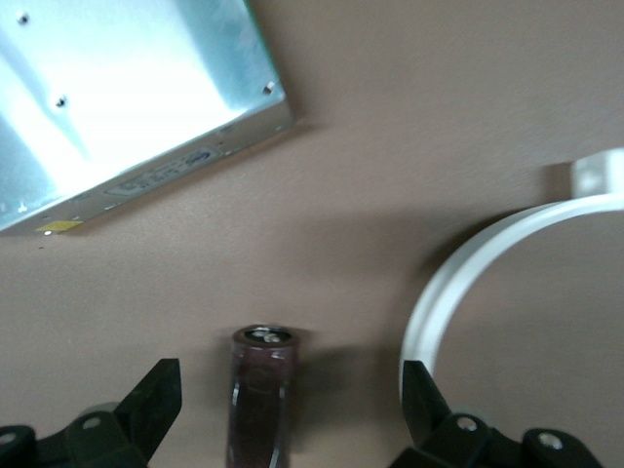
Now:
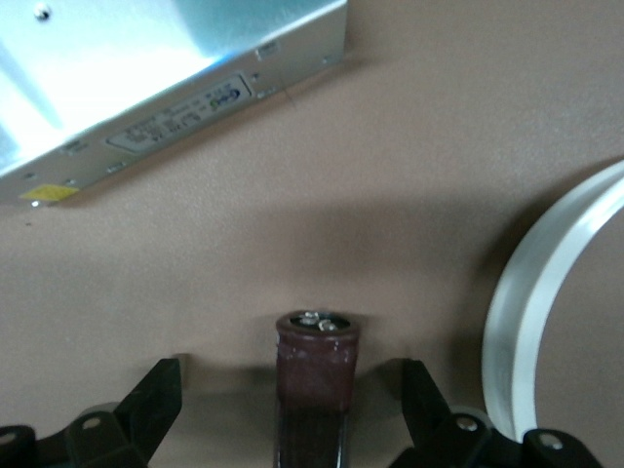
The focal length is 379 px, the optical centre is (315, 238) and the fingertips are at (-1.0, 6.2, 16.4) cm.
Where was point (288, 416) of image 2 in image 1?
[239, 406]
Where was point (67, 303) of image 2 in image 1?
[70, 312]
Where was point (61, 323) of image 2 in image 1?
[65, 328]
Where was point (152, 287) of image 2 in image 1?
[139, 301]
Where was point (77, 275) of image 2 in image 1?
[78, 290]
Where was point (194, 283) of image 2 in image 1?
[172, 299]
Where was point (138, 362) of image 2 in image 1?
[125, 361]
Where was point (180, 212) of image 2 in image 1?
[163, 242]
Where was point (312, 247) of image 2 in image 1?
[269, 270]
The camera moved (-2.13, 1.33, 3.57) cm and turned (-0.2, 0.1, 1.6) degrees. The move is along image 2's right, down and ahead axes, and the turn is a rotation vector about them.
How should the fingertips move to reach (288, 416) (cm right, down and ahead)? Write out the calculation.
Same point in image 1: (239, 406)
Lens distortion: small
With the camera's turn undone = (239, 406) rotated by (0.2, -0.1, -1.6) degrees = (243, 407)
Parallax in x = 243 - 288 = -45 px
Pixels from centre = 243 - 315 = -72 px
Depth = (focal length * move right - pixels from centre * move ahead) / parallax = (379 * (-2.13) - (-72) * 3.57) / (-45) = (-807.27 - (-257.04)) / (-45) = -550.23 / (-45) = 12.2 cm
Right of the camera = (x - centre x) * depth / focal length = (288 - 315) * 12.2 / 379 = -0.9 cm
Down from the camera = (y - centre y) * depth / focal length = (416 - 238) * 12.2 / 379 = 5.7 cm
Offset = (right, down, depth) - fingertips = (-0.9, 5.7, 12.2) - (-1.0, 6.2, 16.4) = (0.1, -0.5, -4.2) cm
Is that point where the fingertips would close? maybe
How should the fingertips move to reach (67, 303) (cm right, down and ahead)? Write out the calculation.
Same point in image 1: (70, 312)
Lens distortion: small
With the camera's turn undone = (70, 312) rotated by (0.2, -0.1, -1.6) degrees = (71, 318)
Parallax in y = 318 - 303 = 15 px
Pixels from centre = 318 - 238 = 80 px
Depth = (focal length * move down - pixels from centre * move ahead) / parallax = (379 * 1.33 - 80 * 3.57) / 15 = (504.07 - 285.6) / 15 = 218.47 / 15 = 14.6 cm
Right of the camera = (x - centre x) * depth / focal length = (67 - 315) * 14.6 / 379 = -9.6 cm
Down from the camera = (y - centre y) * depth / focal length = (303 - 238) * 14.6 / 379 = 2.5 cm
Offset = (right, down, depth) - fingertips = (-9.6, 2.5, 14.6) - (-1.0, 6.2, 16.4) = (-8.6, -3.7, -1.8) cm
Is that point where the fingertips would close? no
